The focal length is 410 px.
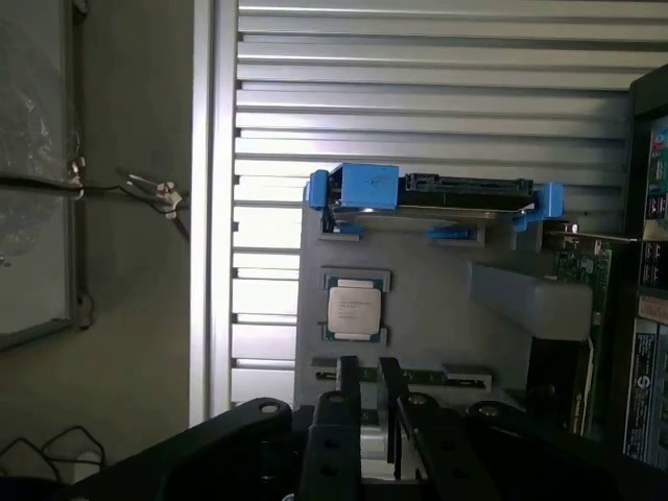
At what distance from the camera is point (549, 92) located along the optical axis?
1.119 ft

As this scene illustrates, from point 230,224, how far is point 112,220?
981mm

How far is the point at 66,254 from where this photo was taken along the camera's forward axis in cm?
109.7

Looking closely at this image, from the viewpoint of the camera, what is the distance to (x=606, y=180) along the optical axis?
1.130ft

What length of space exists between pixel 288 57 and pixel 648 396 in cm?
41.0

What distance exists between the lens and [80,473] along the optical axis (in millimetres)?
1218

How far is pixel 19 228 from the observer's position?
1.029 m

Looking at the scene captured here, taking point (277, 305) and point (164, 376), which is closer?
point (277, 305)

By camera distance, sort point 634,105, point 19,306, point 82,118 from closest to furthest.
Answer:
point 634,105
point 19,306
point 82,118

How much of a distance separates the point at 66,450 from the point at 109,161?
0.872 m

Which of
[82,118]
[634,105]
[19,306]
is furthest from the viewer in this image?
[82,118]

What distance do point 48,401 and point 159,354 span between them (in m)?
0.377

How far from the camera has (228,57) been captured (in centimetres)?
34.6

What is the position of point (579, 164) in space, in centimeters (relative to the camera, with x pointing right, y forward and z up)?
(20.9, 34.4, 7.7)

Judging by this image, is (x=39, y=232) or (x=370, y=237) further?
(x=39, y=232)

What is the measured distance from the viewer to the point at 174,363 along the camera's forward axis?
118.2 cm

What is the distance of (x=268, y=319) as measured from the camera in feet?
1.175

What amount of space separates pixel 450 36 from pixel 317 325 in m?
0.266

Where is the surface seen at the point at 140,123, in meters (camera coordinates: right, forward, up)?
(-0.538, 1.139, 0.368)

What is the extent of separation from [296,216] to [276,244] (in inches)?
1.19

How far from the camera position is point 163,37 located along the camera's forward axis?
3.701 ft

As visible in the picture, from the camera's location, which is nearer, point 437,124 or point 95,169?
point 437,124

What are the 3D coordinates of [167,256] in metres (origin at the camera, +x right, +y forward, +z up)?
(-0.470, 1.164, -0.002)
